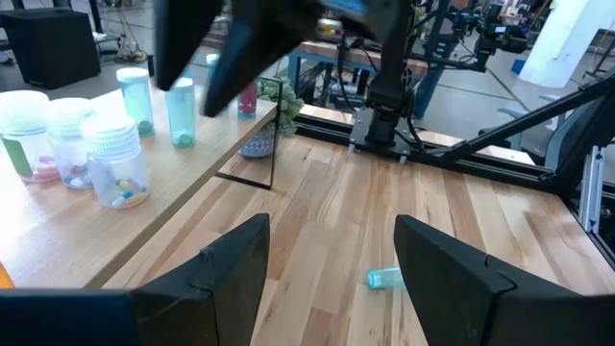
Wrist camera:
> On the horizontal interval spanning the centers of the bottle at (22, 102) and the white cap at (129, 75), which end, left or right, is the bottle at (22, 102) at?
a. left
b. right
a.
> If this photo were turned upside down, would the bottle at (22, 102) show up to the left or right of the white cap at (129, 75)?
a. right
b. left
a.
